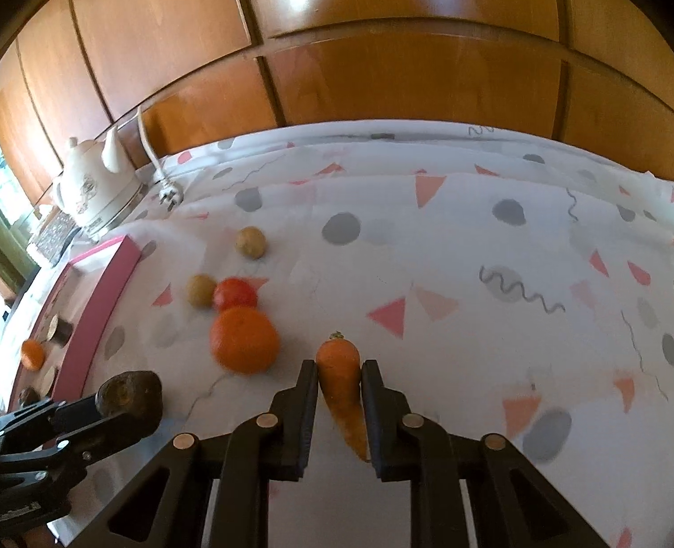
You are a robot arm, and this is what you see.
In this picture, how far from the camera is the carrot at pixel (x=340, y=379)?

Roughly 0.109 m.

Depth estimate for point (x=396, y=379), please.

Roughly 0.132 m.

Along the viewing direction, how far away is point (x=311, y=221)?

Roughly 0.225 m.

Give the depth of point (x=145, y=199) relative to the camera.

Roughly 0.373 m.

